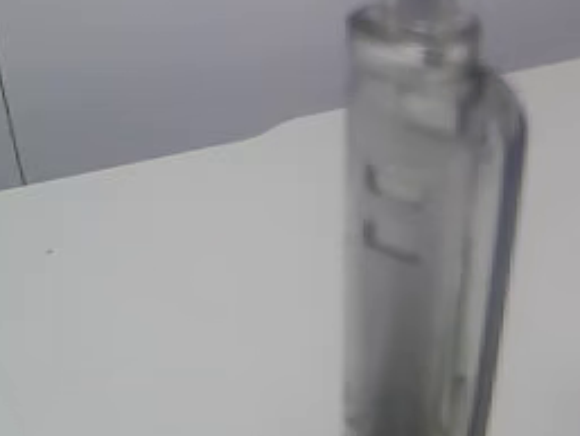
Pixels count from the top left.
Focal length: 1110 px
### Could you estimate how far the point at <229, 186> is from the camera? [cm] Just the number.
87.4

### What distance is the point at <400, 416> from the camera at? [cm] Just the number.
10.2

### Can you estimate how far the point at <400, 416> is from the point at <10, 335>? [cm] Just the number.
62.1

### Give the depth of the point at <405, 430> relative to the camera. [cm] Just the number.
10.2

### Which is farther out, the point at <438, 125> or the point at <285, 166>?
point at <285, 166>

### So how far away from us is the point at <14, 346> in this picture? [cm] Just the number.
68.1

